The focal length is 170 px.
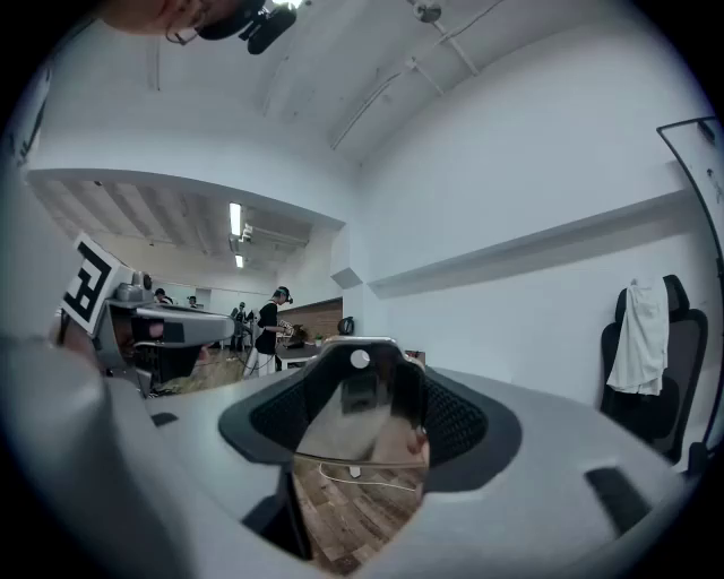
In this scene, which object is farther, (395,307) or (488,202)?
(395,307)

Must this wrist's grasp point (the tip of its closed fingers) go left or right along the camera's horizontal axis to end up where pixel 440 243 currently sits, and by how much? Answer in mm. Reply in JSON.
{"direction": "right", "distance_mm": 499}

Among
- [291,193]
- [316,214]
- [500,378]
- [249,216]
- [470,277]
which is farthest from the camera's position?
[249,216]

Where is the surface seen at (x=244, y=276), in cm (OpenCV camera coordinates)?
(-418.5, -29.3, 534.4)

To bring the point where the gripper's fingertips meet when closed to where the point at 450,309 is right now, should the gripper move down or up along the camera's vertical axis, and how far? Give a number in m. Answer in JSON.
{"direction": "down", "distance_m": 0.113}

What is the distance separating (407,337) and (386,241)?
2.720 feet

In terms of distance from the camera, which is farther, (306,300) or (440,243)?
(306,300)

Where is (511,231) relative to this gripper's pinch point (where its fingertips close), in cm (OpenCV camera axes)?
(74.8, -32.0, 56.3)

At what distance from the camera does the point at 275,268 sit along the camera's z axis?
5865 mm

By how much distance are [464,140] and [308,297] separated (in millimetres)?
2967

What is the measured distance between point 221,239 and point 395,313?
492.7cm

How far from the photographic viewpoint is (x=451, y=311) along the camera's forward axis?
1.06m

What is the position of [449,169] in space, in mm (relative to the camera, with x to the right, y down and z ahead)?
(598, -800, 971)

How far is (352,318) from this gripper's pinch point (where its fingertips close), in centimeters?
151.9

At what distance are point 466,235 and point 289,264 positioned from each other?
15.570ft

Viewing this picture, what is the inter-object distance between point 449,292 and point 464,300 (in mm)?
119

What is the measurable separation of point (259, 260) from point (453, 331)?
19.513 ft

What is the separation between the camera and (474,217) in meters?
0.83

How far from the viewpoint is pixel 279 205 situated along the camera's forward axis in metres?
1.38

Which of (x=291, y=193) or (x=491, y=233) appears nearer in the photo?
(x=491, y=233)

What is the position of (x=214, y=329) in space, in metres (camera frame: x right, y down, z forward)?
(-0.155, 0.047, 0.142)

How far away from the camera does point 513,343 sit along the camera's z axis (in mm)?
726

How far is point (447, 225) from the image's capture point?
0.98m

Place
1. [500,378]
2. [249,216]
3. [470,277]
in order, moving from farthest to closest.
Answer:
[249,216] > [470,277] > [500,378]

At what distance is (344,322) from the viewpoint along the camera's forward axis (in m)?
1.58

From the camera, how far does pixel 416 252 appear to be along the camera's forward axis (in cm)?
116.4

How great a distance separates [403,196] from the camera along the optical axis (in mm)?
1317
